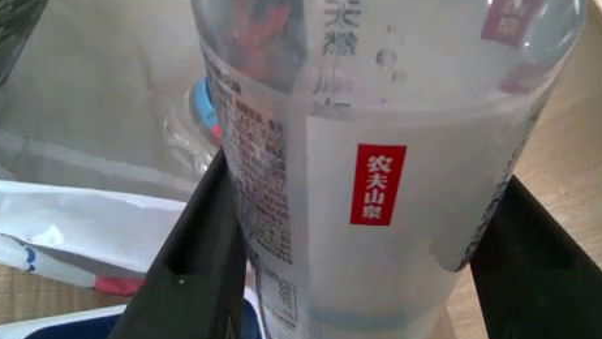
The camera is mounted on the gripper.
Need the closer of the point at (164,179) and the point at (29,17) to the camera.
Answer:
point at (29,17)
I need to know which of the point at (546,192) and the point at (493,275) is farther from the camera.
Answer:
point at (546,192)
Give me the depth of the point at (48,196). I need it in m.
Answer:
0.155
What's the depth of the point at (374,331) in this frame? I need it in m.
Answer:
0.099
